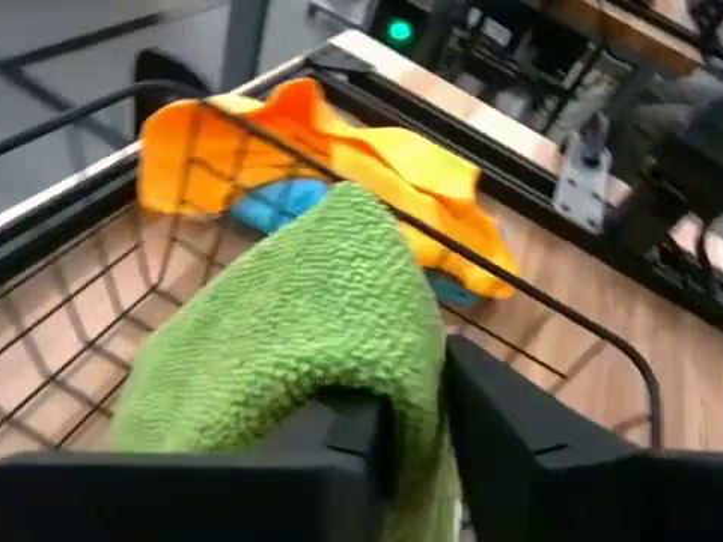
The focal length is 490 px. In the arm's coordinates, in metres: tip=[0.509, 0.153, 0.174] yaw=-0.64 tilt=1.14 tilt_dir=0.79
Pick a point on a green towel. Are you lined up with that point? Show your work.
Green towel: at (317, 316)
Spot straight below the gripper: (423, 360)
Gap right in the picture ~ -0.027 m
Gap up in the picture ~ -0.003 m
Picture right, in the arm's axes = (cos(yaw), sin(yaw)) = (cos(-0.64), sin(-0.64)) = (0.802, -0.597)
Picture up, in the arm's axes = (-sin(yaw), cos(yaw)) = (0.597, 0.802)
Move = gap right * picture right + gap up * picture up = -0.027 * (0.802, -0.597) + (-0.003) * (0.597, 0.802) = (-0.023, 0.014) m
Target = tip + move = (0.509, 0.153) + (-0.023, 0.014) = (0.486, 0.167) m
Length of the move = sqrt((-0.023)**2 + 0.014**2) = 0.027 m
Lined up (within 0.02 m)? 0.027 >= 0.02, so no
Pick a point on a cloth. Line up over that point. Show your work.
Cloth: at (420, 178)
Spot straight below the gripper: (423, 360)
Gap right in the picture ~ 0.063 m
Gap up in the picture ~ 0.274 m
Picture right, in the arm's axes = (cos(yaw), sin(yaw)) = (cos(-0.64), sin(-0.64)) = (0.802, -0.597)
Picture up, in the arm's axes = (-sin(yaw), cos(yaw)) = (0.597, 0.802)
Move = gap right * picture right + gap up * picture up = 0.063 * (0.802, -0.597) + 0.274 * (0.597, 0.802) = (0.214, 0.182) m
Target = tip + move = (0.509, 0.153) + (0.214, 0.182) = (0.723, 0.335) m
Length of the move = sqrt(0.214**2 + 0.182**2) = 0.281 m
Already lined up (within 0.02 m)? 0.281 >= 0.02, so no
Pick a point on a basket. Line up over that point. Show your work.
Basket: at (35, 300)
Spot straight below the gripper: (423, 360)
Gap right in the picture ~ -0.164 m
Gap up in the picture ~ 0.117 m
Picture right, in the arm's axes = (cos(yaw), sin(yaw)) = (cos(-0.64), sin(-0.64)) = (0.802, -0.597)
Picture up, in the arm's axes = (-sin(yaw), cos(yaw)) = (0.597, 0.802)
Move = gap right * picture right + gap up * picture up = -0.164 * (0.802, -0.597) + 0.117 * (0.597, 0.802) = (-0.062, 0.192) m
Target = tip + move = (0.509, 0.153) + (-0.062, 0.192) = (0.447, 0.345) m
Length of the move = sqrt((-0.062)**2 + 0.192**2) = 0.202 m
Already lined up (within 0.02 m)? 0.202 >= 0.02, so no
